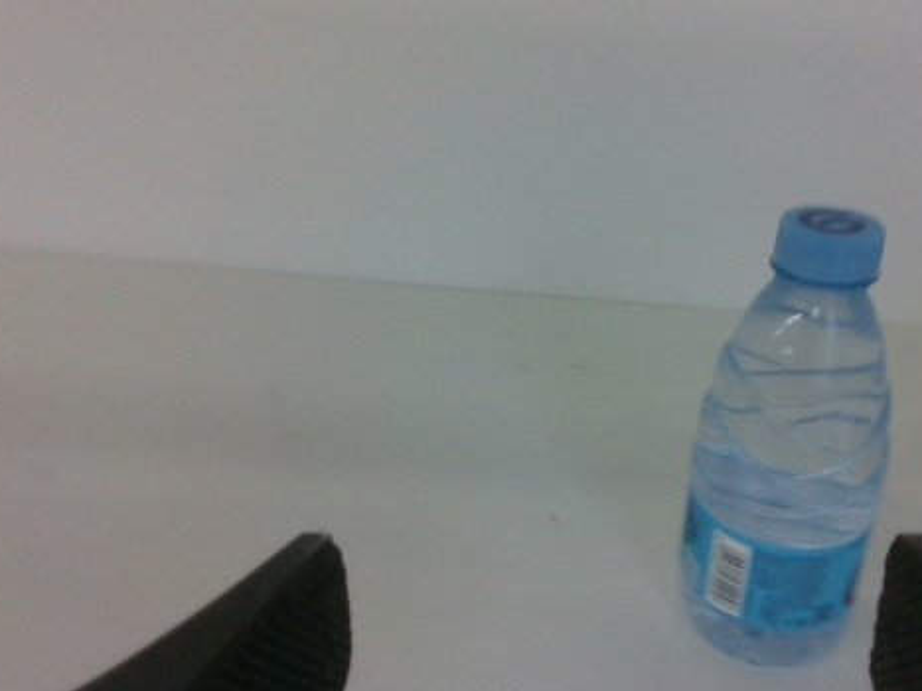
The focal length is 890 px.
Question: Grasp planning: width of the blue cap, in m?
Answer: Maybe 0.029 meters.

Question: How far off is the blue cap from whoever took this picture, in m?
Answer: That's 0.256 meters.

